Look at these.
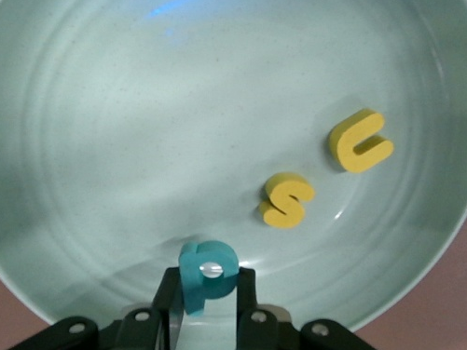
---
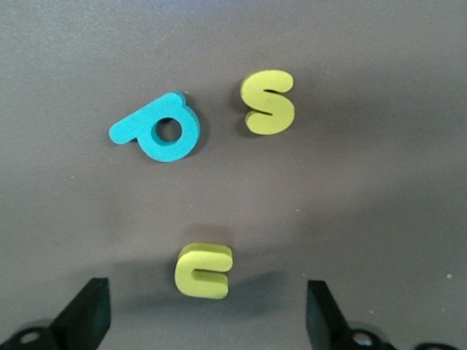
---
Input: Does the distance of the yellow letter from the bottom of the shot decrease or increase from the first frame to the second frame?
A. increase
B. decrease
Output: A
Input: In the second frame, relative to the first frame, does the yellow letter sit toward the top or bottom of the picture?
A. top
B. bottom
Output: A
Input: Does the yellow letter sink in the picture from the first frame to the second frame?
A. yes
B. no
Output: B
